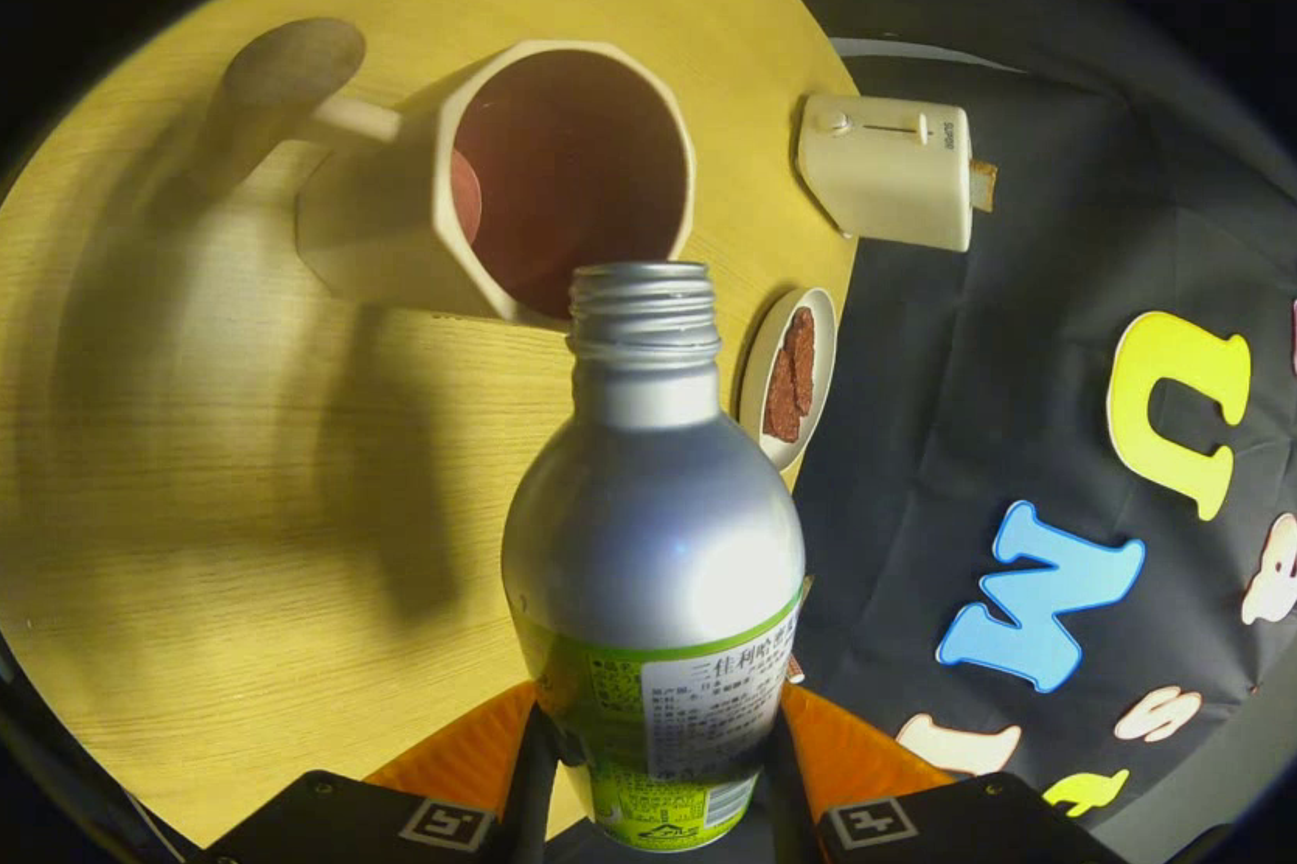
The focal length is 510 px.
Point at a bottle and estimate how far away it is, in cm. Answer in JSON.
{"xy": [654, 557], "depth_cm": 8.0}
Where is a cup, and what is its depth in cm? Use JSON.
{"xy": [507, 184], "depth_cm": 17.8}
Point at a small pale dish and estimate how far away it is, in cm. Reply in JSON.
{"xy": [789, 373], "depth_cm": 50.4}
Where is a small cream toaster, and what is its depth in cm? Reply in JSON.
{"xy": [890, 168], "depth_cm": 33.6}
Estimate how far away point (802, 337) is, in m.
0.498
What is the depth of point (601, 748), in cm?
10.1
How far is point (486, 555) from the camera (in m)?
0.285
